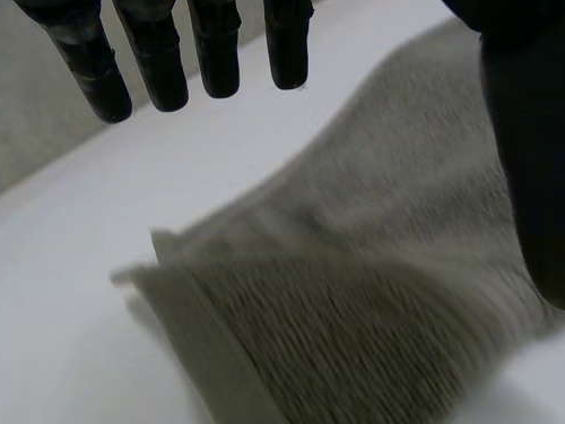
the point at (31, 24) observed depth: 22.9 in
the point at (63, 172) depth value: 23.5 in
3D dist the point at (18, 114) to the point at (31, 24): 4.6 in
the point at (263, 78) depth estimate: 22.4 in
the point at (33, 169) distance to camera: 25.4 in
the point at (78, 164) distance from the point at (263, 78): 10.5 in
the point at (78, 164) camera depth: 23.5 in
